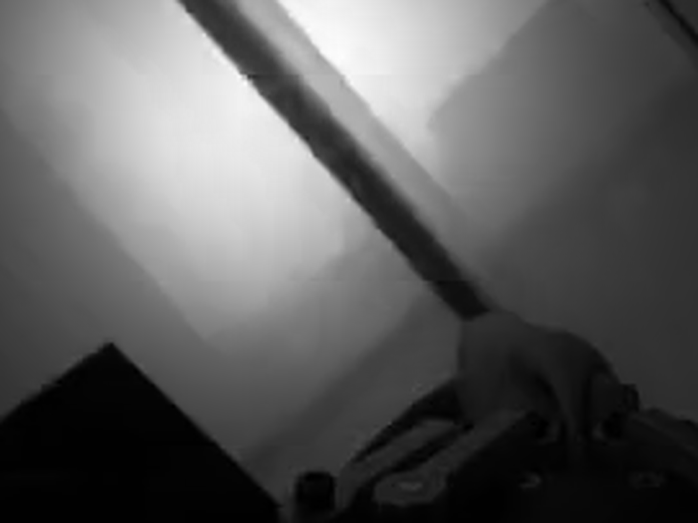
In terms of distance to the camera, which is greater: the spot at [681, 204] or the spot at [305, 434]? spot at [305, 434]
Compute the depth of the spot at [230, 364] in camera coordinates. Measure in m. 2.03
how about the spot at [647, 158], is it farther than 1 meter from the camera Yes.
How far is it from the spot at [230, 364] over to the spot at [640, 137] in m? 1.04
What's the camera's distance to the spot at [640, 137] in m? 1.61
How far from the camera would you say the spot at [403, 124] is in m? 1.77
